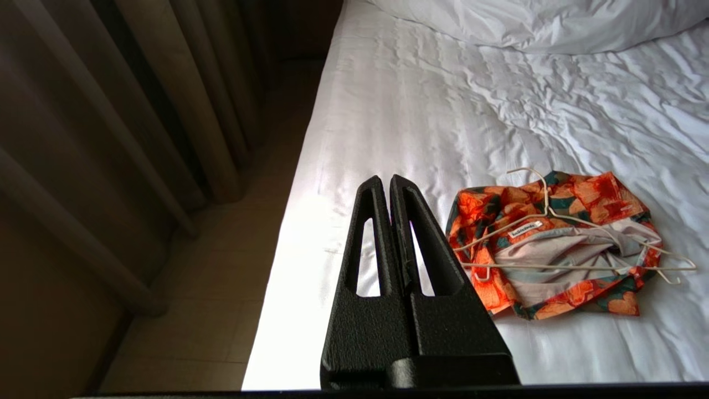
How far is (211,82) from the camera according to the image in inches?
48.24

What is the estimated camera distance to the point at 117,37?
882 mm

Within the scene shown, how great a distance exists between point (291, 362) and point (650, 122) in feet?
2.99

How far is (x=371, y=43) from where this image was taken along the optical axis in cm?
111.8

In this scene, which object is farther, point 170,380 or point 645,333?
point 170,380

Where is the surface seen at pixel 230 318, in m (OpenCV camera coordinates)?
(-0.397, 0.376, 1.158)

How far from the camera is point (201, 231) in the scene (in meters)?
1.45

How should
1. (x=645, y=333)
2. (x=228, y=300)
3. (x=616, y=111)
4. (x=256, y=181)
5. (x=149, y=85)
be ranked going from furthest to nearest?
(x=256, y=181), (x=228, y=300), (x=149, y=85), (x=616, y=111), (x=645, y=333)

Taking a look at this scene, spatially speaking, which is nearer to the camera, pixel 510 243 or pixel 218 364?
pixel 510 243

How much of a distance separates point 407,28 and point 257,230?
919 millimetres

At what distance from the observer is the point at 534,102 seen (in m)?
0.89

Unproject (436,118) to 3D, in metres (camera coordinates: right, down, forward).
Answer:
(0.199, -0.202, 0.863)

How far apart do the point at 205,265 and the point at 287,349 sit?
2.992ft

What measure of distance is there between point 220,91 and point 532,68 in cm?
101.8

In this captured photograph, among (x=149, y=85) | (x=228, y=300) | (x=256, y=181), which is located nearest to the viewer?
(x=149, y=85)

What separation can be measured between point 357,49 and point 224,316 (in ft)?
3.11

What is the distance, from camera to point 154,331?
114.6 centimetres

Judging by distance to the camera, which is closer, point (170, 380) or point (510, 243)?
point (510, 243)

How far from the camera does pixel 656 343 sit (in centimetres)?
50.5

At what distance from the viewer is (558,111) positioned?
0.86 metres

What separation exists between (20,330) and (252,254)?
0.65m

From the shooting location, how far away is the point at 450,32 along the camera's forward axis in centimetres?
111.3

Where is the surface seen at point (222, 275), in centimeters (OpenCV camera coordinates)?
(-46.8, 26.1, 128.2)
